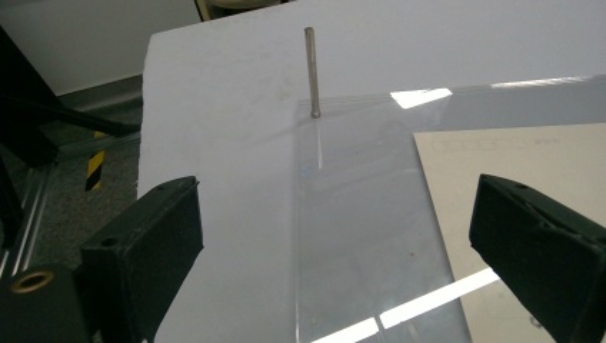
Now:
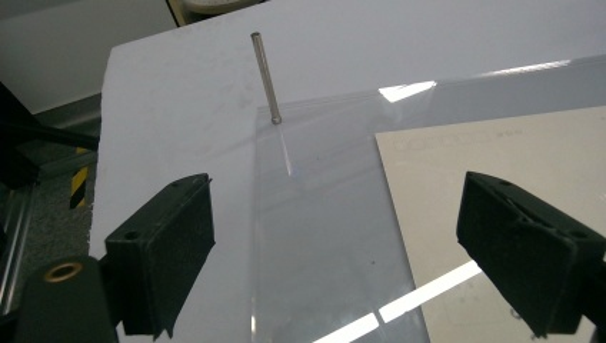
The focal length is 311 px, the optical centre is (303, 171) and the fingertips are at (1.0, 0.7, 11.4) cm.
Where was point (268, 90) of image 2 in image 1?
[312, 84]
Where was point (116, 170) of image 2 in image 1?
[158, 152]
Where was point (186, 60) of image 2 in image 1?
[224, 51]
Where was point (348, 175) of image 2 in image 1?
[386, 170]
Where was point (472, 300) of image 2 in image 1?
[510, 297]
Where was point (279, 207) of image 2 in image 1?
[319, 197]
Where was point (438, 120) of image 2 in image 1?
[474, 124]
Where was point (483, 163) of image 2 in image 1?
[521, 168]
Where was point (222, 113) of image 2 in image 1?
[261, 104]
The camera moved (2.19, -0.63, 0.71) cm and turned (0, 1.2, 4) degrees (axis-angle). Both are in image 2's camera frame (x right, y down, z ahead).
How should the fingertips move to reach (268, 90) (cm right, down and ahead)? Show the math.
Same point in image 1: (312, 84)
Lens distortion: small
Without the rotation = (312, 84) rotated by (0, -1.2, -4) degrees = (299, 84)
Parallax in x = 299 - 268 = 31 px
Pixels from centre = 299 - 303 = -4 px
Depth = (focal length × move right - pixels from centre × move ahead) / parallax = (311 × 2.19 - (-4) × 0.71) / 31 = (681.09 - (-2.84)) / 31 = 683.93 / 31 = 22.1 cm
Right of the camera = (x - centre x) × depth / focal length = (268 - 303) × 22.1 / 311 = -2.5 cm
Down from the camera = (y - centre y) × depth / focal length = (90 - 171) × 22.1 / 311 = -5.8 cm
From the fingertips = (right, down, depth) - fingertips = (-2.5, -5.8, 22.1) - (1.0, 0.7, 11.4) = (-3.5, -6.5, 10.7) cm
Between the fingers? no
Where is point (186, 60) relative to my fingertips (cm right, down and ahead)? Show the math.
Same point in image 1: (224, 51)
Lens distortion: small
Without the rotation = (224, 51) rotated by (0, -1.2, -4) degrees = (209, 56)
Parallax in x = 209 - 186 = 23 px
Pixels from centre = 209 - 303 = -94 px
Depth = (focal length × move right - pixels from centre × move ahead) / parallax = (311 × 2.19 - (-94) × 0.71) / 23 = (681.09 - (-66.74)) / 23 = 747.83 / 23 = 32.5 cm
Right of the camera = (x - centre x) × depth / focal length = (186 - 303) × 32.5 / 311 = -12.2 cm
Down from the camera = (y - centre y) × depth / focal length = (60 - 171) × 32.5 / 311 = -11.6 cm
From the fingertips = (right, down, depth) - fingertips = (-12.2, -11.6, 32.5) - (1.0, 0.7, 11.4) = (-13.2, -12.3, 21.1) cm
Between the fingers? no
